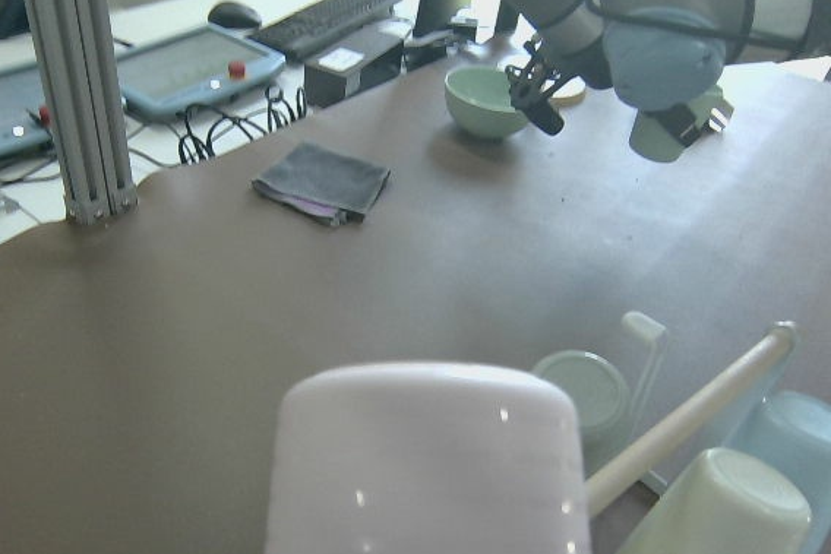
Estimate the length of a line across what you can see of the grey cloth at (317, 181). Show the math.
Real span ~ 13.0 cm
Opposite edges: (270, 166), (373, 201)
Apparent span = sqrt((373 - 270)**2 + (201 - 166)**2) = 109 px
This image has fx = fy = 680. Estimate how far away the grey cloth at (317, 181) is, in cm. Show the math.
Distance from the camera = focal length * real span / apparent span = 680 * 13.0 / 109 = 81.1 cm
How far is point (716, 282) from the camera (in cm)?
73.9
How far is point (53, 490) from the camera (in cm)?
47.3
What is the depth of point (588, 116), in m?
1.019
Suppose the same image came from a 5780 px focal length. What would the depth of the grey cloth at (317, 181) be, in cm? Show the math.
Distance from the camera = focal length * real span / apparent span = 5780 * 13.0 / 109 = 689.4 cm
